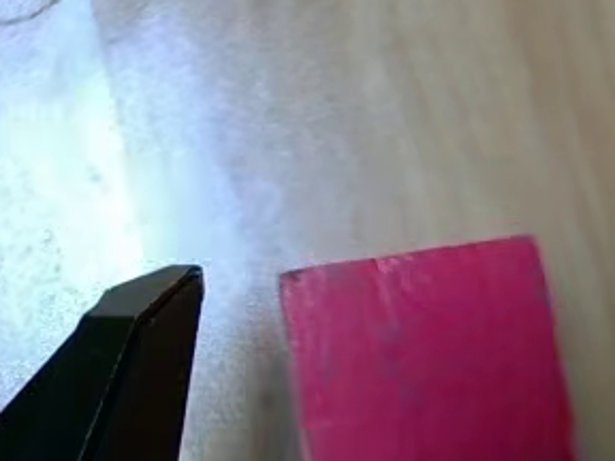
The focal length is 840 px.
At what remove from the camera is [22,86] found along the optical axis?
0.17 m

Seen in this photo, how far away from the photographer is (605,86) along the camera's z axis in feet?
0.55

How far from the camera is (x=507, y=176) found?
0.540 feet

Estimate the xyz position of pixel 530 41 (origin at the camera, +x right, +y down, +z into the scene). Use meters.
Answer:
(0.045, -0.038, 0.170)

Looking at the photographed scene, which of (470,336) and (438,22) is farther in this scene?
(438,22)

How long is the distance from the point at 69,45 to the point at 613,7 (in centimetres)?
11.0

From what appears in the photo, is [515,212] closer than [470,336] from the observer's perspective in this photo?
No

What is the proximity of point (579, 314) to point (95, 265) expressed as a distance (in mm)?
93

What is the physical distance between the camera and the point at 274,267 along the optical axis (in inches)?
6.38

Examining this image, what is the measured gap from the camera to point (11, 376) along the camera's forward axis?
0.16 metres

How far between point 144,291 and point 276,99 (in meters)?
0.07

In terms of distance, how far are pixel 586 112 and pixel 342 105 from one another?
0.05m

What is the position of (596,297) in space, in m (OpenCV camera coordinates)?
(0.056, 0.013, 0.160)

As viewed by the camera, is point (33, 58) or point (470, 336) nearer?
point (470, 336)

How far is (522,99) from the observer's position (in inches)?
6.59

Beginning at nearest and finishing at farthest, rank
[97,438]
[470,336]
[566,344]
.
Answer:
1. [97,438]
2. [470,336]
3. [566,344]

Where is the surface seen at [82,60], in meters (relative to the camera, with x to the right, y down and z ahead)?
(-0.044, -0.033, 0.170)

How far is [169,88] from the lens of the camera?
6.63 inches

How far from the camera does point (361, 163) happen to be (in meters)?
0.17

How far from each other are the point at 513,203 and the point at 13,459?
0.11 m

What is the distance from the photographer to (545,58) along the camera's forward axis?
0.17 meters

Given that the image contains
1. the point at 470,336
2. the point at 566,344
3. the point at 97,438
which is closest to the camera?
the point at 97,438

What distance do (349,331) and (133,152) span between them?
0.07 metres
